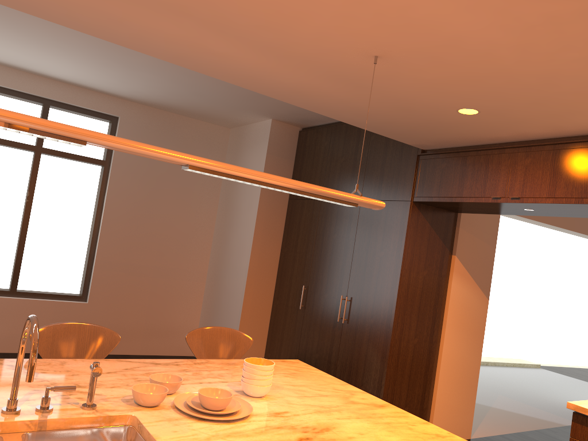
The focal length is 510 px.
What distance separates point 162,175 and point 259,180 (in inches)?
173

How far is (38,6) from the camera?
257 cm

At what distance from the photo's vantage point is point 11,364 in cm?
216

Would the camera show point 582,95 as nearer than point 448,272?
Yes

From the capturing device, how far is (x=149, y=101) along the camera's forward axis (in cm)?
590

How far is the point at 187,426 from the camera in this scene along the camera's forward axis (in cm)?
177

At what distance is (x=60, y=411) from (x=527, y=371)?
366 inches

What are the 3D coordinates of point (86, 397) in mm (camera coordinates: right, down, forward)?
(-776, 662, 1904)

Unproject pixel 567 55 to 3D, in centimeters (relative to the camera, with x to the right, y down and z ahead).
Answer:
(119, -72, 222)

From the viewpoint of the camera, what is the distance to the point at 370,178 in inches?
192

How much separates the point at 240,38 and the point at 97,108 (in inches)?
151

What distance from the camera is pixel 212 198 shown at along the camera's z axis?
6.62 meters

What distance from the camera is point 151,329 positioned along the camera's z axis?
20.6ft

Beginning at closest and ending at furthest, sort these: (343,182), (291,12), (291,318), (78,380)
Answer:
(78,380) < (291,12) < (343,182) < (291,318)

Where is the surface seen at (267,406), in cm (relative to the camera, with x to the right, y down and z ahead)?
(-11, 78, 213)

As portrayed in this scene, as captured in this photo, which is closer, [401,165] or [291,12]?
[291,12]

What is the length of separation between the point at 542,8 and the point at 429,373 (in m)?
3.54

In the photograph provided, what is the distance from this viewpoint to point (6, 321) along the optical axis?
214 inches

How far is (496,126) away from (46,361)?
2995 mm

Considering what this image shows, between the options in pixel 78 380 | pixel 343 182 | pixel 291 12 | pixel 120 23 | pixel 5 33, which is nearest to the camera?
pixel 78 380

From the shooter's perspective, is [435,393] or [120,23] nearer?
[120,23]

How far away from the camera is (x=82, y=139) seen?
1.76 metres

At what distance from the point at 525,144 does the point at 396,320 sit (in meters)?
1.76
